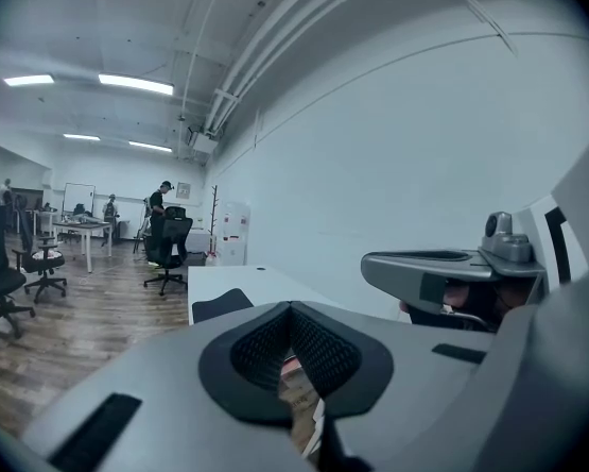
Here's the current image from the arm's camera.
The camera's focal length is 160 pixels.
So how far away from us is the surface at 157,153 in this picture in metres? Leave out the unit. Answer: 3.664
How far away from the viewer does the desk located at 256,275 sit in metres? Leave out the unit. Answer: 0.993
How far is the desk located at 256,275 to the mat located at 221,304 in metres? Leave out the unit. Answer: 0.436
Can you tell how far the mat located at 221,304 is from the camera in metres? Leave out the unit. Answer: 0.558
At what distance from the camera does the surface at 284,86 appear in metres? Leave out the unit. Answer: 1.496
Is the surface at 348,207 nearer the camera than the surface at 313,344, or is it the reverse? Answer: surface at 313,344
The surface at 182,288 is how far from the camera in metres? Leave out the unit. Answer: 2.012
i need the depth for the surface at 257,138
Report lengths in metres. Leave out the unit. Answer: 1.920
